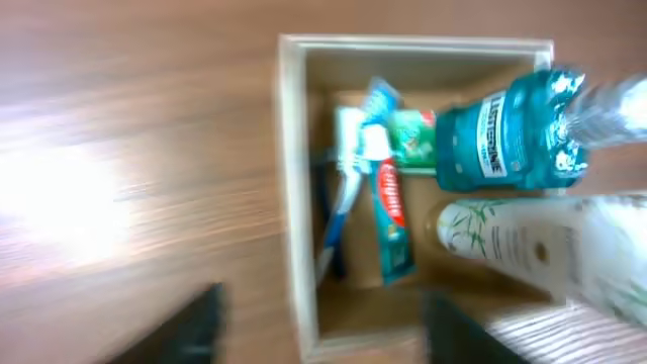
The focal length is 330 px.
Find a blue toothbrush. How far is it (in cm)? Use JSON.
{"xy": [339, 218], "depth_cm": 29.2}
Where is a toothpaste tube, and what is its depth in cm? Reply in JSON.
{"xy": [390, 218], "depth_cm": 27.9}
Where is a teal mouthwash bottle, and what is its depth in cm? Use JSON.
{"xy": [506, 137], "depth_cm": 21.8}
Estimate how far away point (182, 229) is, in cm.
27.8
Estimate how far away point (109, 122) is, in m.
0.270
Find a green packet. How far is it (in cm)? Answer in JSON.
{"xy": [413, 137], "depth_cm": 29.2}
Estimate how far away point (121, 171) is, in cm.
27.0
